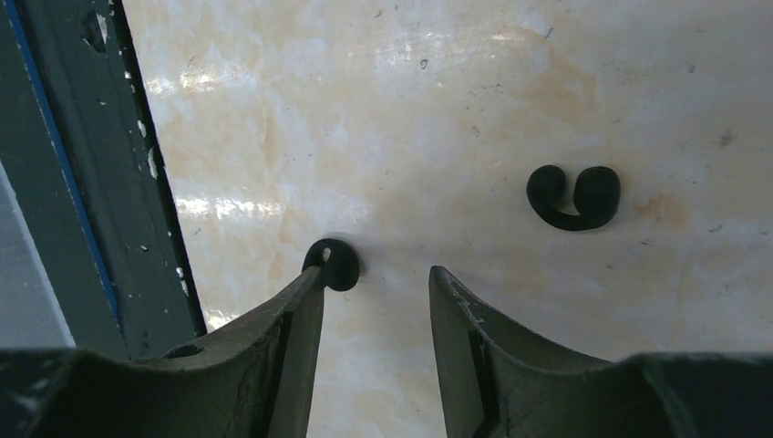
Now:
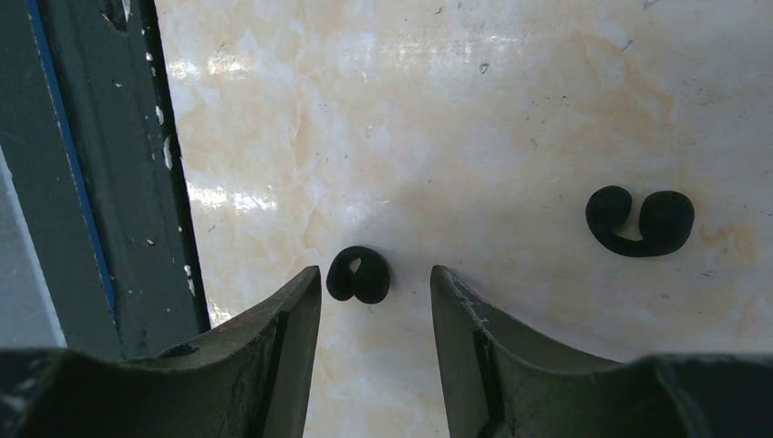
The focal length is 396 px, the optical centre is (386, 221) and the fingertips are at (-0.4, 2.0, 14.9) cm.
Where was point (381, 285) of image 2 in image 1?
[351, 273]
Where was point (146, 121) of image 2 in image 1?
[130, 135]
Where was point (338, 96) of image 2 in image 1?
[298, 99]
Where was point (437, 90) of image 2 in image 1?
[384, 88]
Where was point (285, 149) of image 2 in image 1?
[256, 152]
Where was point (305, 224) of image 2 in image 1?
[280, 220]
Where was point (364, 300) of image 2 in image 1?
[335, 288]
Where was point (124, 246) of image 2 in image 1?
[121, 254]
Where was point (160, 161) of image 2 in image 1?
[146, 172]
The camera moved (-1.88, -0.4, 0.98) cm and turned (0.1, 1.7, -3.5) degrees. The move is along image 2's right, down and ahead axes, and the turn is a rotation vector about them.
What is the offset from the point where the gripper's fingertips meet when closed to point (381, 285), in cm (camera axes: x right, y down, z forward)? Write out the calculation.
Same point in image 1: (351, 273)
Lens distortion: small
With the camera's turn undone = (351, 273) rotated by (-0.1, -1.7, 3.5) degrees = (336, 271)
Disparity in x = 336 - 381 = -45 px
Pixels from centre = 336 - 386 = -50 px
Depth = (focal length * move right - pixels from centre * move ahead) / disparity = (396 * (-1.88) - (-50) * 0.98) / (-45) = (-744.48 - (-49)) / (-45) = -695.48 / (-45) = 15.5 cm
Right of the camera = (x - centre x) * depth / focal length = (381 - 386) * 15.5 / 396 = -0.2 cm
Down from the camera = (y - centre y) * depth / focal length = (285 - 221) * 15.5 / 396 = 2.5 cm
From the fingertips = (right, down, depth) - fingertips = (-0.2, 2.5, 15.5) - (-0.4, 2.0, 14.9) = (0.2, 0.5, 0.6) cm
Is that point where the fingertips would close? yes
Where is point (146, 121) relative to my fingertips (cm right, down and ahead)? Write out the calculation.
Same point in image 1: (130, 135)
Lens distortion: small
With the camera's turn undone = (130, 135) rotated by (-0.1, -1.7, 3.5) degrees = (119, 118)
Disparity in x = 119 - 146 = -27 px
Pixels from centre = 119 - 386 = -267 px
Depth = (focal length * move right - pixels from centre * move ahead) / disparity = (396 * (-1.88) - (-267) * 0.98) / (-27) = (-744.48 - (-261.66)) / (-27) = -482.82 / (-27) = 17.9 cm
Right of the camera ~ -11.0 cm
Down from the camera ~ -4.6 cm
From the fingertips = (right, down, depth) - fingertips = (-11.0, -4.6, 17.9) - (-0.4, 2.0, 14.9) = (-10.6, -6.6, 3.0) cm
Is that point where the fingertips would close? no
